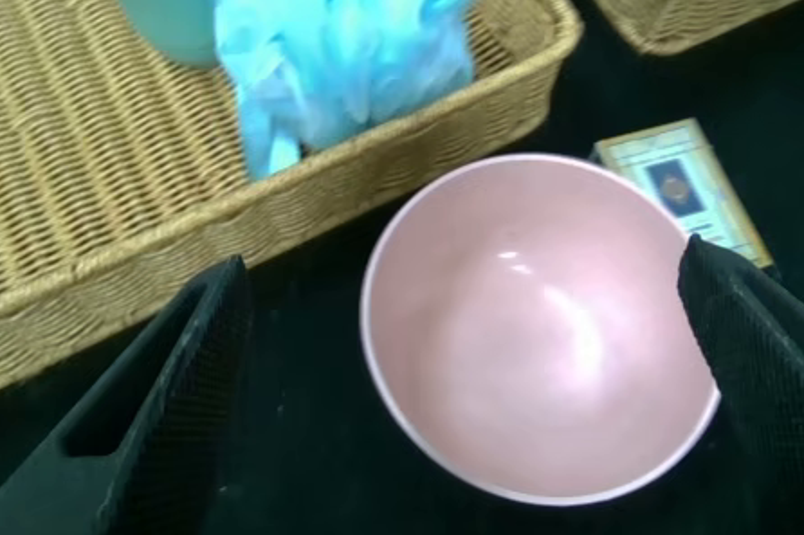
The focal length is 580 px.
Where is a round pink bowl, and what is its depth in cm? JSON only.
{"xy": [547, 332], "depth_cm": 29.6}
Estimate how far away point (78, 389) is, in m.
0.288
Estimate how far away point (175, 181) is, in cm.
32.6
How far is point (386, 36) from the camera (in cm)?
24.9
